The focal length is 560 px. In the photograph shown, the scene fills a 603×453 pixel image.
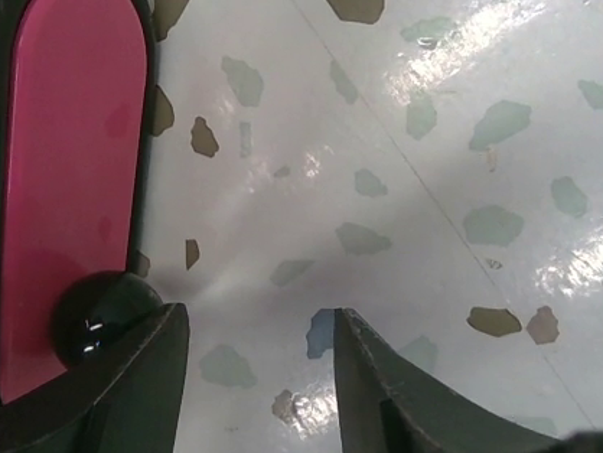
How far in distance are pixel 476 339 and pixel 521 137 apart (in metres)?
0.056

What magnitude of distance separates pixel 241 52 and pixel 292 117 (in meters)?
0.024

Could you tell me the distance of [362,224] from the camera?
162mm

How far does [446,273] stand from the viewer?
0.515 feet

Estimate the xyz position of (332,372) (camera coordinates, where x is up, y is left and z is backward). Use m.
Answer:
(-0.045, -0.009, -0.172)

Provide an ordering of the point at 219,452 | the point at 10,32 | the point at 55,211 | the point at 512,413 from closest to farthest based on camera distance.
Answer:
the point at 10,32
the point at 55,211
the point at 512,413
the point at 219,452

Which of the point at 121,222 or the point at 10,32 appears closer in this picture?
the point at 10,32

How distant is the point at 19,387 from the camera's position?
0.438 feet

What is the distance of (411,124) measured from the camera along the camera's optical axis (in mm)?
153

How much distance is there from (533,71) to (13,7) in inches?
4.73

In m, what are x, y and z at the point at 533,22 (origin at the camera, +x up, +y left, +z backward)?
(0.051, -0.058, -0.141)

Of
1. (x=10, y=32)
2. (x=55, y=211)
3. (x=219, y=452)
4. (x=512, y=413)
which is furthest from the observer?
(x=219, y=452)

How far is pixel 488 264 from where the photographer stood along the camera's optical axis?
15.3 cm

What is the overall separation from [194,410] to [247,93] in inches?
4.17

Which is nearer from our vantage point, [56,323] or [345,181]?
[56,323]

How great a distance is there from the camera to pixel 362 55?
154 mm

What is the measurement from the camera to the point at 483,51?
145 millimetres

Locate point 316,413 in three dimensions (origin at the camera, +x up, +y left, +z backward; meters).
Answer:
(-0.058, -0.005, -0.175)

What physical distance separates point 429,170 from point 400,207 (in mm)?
13

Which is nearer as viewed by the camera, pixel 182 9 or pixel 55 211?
pixel 55 211

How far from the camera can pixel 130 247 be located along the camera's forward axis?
18.6cm

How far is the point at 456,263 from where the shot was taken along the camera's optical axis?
0.156 metres

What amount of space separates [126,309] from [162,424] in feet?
0.126
